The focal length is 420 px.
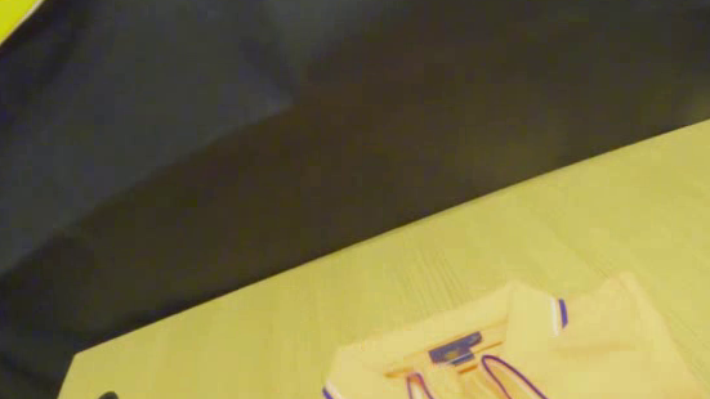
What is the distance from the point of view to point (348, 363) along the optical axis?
10.70 inches

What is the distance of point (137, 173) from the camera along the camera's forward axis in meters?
0.423

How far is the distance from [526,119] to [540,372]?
0.289 meters

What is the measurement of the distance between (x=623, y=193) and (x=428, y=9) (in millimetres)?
261

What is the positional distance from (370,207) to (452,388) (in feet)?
0.870

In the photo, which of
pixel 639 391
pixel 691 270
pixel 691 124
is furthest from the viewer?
pixel 691 124

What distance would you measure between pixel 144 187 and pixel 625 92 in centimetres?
53.2

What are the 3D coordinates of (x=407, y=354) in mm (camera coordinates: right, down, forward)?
(32, 117, 256)

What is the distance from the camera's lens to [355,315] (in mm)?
322

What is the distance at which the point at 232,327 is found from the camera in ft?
1.237

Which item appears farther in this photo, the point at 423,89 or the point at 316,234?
the point at 316,234

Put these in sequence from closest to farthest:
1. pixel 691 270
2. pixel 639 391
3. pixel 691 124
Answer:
pixel 639 391
pixel 691 270
pixel 691 124

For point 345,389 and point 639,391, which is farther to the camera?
point 345,389

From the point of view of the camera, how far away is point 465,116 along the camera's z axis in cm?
38.9

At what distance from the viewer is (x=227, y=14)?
33.8cm

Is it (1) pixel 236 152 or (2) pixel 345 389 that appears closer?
(2) pixel 345 389

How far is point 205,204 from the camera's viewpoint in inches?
17.32

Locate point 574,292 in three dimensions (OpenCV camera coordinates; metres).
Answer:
(0.147, 0.071, 0.244)

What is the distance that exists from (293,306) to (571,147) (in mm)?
342

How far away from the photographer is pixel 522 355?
21.4 cm

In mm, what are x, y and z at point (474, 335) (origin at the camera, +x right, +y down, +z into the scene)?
(76, 101, 248)

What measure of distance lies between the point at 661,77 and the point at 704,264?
0.256m

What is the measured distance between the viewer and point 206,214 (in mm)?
446
